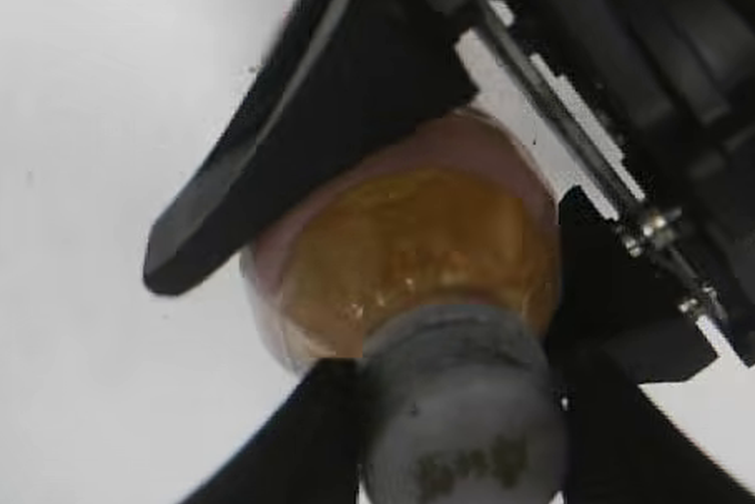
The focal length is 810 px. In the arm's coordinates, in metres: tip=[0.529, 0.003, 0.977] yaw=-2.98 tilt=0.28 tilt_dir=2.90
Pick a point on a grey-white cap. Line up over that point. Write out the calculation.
Grey-white cap: pixel (461, 446)
Spot straight below the gripper: (464, 418)
Error right in the picture ~ -0.004 m
Error up in the picture ~ 0.010 m (measured in the arm's xy plane; from this camera angle, the point appears below the landing spot)
Picture right, in the arm's axes = (cos(yaw), sin(yaw)) = (cos(-2.98), sin(-2.98)) = (-0.987, -0.161)
Picture up, in the arm's axes = (-sin(yaw), cos(yaw)) = (0.161, -0.987)
Move = error right * picture right + error up * picture up = -0.004 * (-0.987, -0.161) + 0.010 * (0.161, -0.987) = (0.006, -0.009) m
Target = tip + move = (0.529, 0.003) + (0.006, -0.009) = (0.535, -0.006) m
Length of the move = sqrt(0.006**2 + (-0.009)**2) = 0.011 m
Lined up before moving (within 0.02 m)? 0.011 < 0.02, so yes
